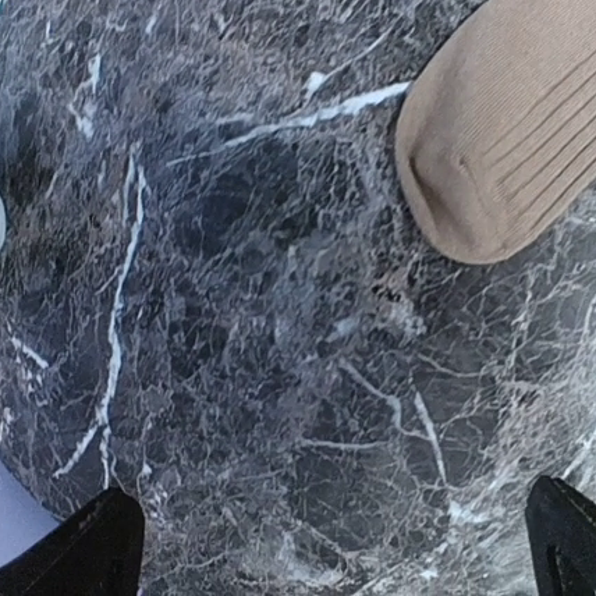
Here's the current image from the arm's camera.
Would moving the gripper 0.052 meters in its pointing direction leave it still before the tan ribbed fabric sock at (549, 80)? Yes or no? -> yes
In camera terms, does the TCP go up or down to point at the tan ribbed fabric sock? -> up
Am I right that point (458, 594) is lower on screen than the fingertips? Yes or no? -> yes
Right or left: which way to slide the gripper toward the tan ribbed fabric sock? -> right
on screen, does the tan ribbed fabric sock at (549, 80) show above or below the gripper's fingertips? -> above
